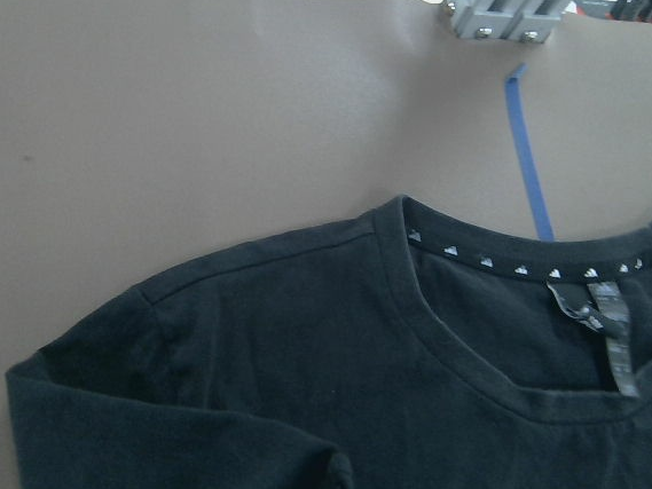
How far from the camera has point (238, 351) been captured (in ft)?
0.811

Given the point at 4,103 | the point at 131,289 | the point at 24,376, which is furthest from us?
the point at 4,103

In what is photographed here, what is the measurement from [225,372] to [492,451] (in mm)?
132

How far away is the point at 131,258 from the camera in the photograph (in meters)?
0.257

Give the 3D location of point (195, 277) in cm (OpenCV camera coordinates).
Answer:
(-6.2, 1.6, 25.1)

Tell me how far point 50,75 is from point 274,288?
16.7 centimetres

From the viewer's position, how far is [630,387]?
0.278 m

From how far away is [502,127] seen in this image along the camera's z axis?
0.330 m

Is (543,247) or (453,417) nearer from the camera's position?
(453,417)

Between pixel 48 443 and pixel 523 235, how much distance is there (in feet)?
0.847

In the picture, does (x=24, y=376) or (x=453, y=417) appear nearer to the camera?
(x=24, y=376)

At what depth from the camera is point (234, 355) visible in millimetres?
246

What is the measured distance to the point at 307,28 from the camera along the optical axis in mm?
326

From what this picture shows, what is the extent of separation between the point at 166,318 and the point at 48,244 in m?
0.069

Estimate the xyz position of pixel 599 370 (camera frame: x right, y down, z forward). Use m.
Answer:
(0.143, 0.066, 0.283)

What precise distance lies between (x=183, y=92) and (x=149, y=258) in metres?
0.098

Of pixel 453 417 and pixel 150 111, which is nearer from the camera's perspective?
pixel 453 417

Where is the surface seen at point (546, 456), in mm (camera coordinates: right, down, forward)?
(106, 102, 261)

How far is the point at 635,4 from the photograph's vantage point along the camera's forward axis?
490 mm

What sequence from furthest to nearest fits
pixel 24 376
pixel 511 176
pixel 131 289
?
pixel 511 176
pixel 131 289
pixel 24 376

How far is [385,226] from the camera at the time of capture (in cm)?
27.6

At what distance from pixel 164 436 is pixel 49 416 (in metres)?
0.047

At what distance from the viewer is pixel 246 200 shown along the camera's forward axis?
11.02 inches
